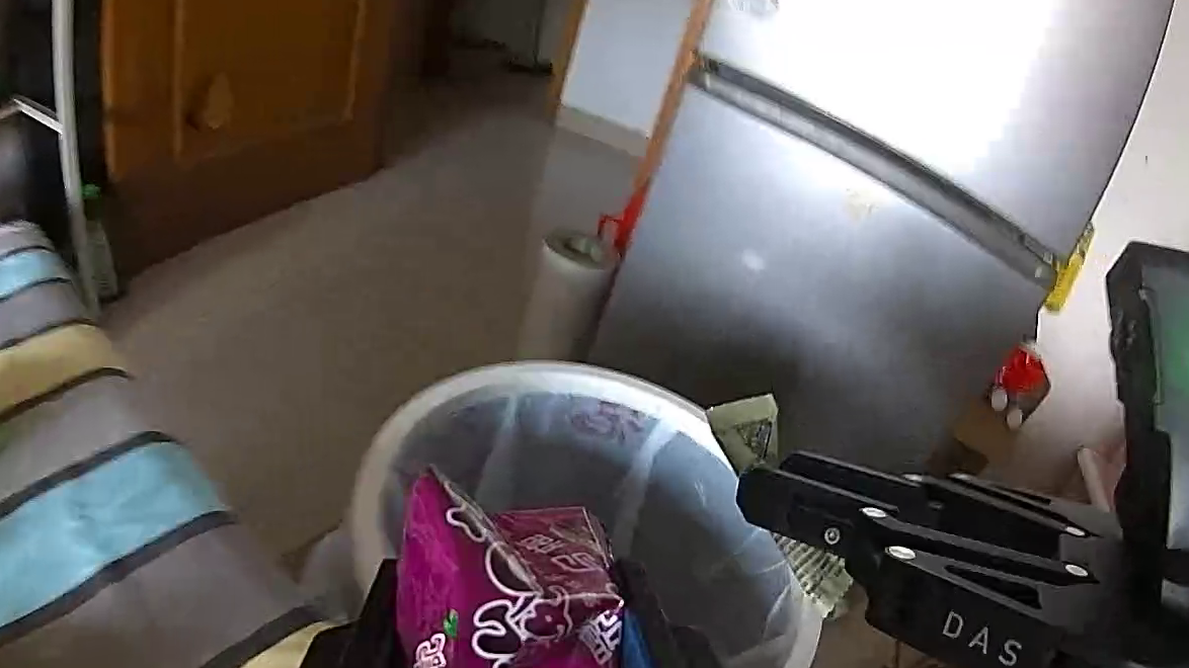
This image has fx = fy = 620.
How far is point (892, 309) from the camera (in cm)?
58.4
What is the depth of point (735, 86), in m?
0.582
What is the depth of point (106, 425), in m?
0.220
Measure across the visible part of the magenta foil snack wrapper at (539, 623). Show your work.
Actual size: about 3.6 cm
Endpoints: (397, 626), (621, 622)
Size in pixels = sqrt((621 - 397)^2 + (626 - 622)^2) = 224 px
